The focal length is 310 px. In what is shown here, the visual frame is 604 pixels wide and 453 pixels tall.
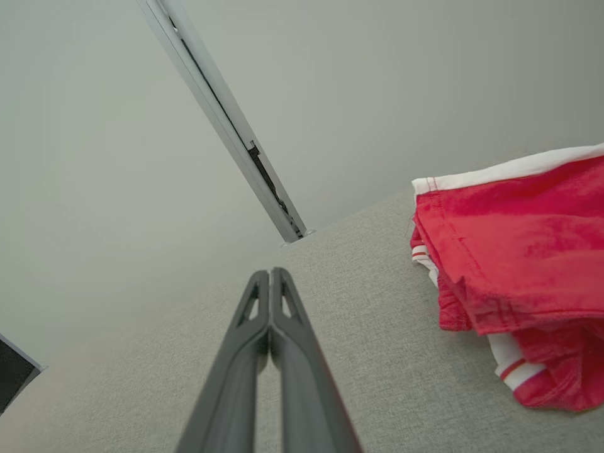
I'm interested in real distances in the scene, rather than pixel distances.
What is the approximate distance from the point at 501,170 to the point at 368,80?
500 mm

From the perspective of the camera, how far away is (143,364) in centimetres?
37.3

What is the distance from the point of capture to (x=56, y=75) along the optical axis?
1.974ft

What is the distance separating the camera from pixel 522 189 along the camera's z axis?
23.3 cm

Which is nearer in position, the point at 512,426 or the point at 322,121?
the point at 512,426

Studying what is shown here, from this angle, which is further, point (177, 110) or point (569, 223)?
point (177, 110)

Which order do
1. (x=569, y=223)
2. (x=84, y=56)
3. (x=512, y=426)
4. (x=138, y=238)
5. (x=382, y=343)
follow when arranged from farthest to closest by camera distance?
(x=138, y=238)
(x=84, y=56)
(x=382, y=343)
(x=569, y=223)
(x=512, y=426)

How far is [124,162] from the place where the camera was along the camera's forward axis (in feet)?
2.247

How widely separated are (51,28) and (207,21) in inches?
12.23

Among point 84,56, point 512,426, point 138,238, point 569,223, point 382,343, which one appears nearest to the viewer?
point 512,426

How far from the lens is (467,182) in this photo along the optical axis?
24.7 centimetres

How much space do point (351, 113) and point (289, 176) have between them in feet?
0.613

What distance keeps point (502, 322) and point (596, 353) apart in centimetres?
5.7

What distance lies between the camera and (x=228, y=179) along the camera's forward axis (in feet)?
2.373

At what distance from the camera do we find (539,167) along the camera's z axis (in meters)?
0.226

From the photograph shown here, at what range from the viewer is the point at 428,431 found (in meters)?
0.181

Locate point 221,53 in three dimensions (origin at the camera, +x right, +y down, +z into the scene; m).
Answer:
(-0.164, -0.346, 0.631)

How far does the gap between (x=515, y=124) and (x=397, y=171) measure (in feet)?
0.830

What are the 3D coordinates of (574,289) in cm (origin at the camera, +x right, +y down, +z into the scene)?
(12.5, 2.9, 15.1)

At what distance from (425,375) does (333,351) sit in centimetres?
7.2

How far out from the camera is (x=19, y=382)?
4.182ft

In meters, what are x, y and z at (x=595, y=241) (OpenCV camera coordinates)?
(0.167, 0.009, 0.190)

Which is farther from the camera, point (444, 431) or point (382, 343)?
point (382, 343)
